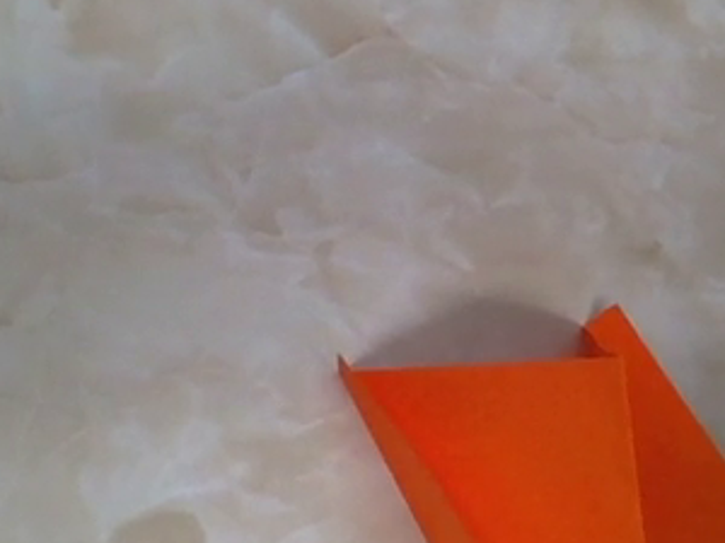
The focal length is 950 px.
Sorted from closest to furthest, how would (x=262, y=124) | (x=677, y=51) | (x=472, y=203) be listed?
(x=262, y=124), (x=472, y=203), (x=677, y=51)

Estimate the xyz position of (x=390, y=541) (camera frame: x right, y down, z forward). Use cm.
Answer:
(0.8, 7.9, 28.1)

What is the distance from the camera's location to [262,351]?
0.287 metres

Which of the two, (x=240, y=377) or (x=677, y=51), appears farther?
(x=677, y=51)

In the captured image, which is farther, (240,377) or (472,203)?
(472,203)

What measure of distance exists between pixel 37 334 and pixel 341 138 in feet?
0.401

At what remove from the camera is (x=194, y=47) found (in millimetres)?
317

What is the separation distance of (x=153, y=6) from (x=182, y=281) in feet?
0.324

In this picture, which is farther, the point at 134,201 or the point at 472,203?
the point at 472,203

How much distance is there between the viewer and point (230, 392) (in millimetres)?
278

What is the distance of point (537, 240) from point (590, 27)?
110mm

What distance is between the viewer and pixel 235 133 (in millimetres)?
311

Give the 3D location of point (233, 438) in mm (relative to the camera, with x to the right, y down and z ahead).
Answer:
(-37, 48, 274)

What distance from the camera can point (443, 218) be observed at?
33.1 centimetres

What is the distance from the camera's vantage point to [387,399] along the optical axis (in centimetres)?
28.5

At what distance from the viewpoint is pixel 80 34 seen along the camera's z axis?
0.988 ft

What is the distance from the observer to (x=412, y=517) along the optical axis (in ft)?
0.941

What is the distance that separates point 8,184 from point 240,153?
73 millimetres

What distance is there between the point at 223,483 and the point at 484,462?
73mm

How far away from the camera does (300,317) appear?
29.6cm

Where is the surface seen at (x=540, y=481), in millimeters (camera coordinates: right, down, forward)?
(48, 57, 262)

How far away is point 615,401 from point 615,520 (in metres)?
0.031

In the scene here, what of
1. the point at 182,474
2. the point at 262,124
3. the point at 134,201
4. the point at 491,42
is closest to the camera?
the point at 182,474
